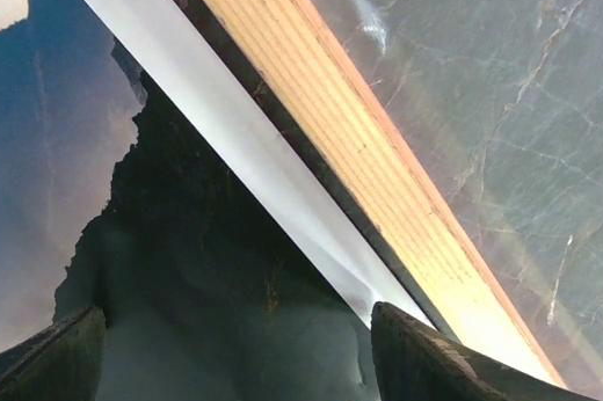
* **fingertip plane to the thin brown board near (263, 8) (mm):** 27
